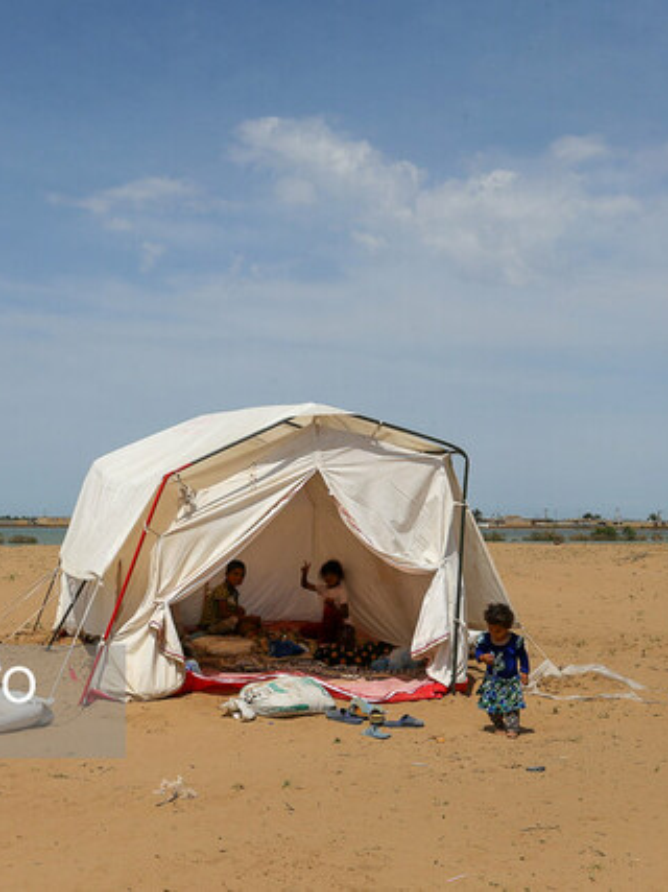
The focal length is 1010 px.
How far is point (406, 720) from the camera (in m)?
7.543
